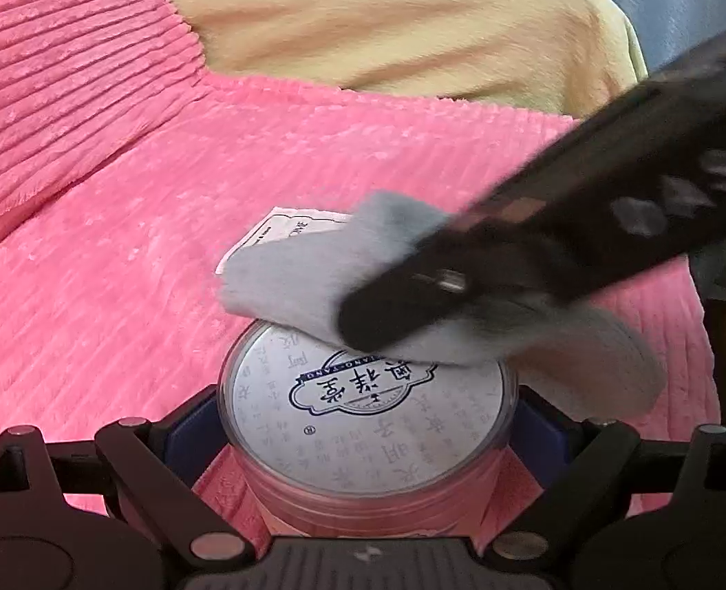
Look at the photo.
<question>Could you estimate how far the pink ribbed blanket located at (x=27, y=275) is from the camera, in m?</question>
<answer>0.297</answer>
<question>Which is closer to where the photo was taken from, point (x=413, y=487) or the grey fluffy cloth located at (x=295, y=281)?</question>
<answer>point (x=413, y=487)</answer>
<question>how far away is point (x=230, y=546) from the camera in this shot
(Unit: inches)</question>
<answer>2.5</answer>
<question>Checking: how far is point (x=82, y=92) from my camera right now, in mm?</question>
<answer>407</answer>
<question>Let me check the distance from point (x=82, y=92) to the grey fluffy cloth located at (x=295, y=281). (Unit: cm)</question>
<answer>41.0</answer>
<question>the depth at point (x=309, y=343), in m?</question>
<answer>0.134</answer>
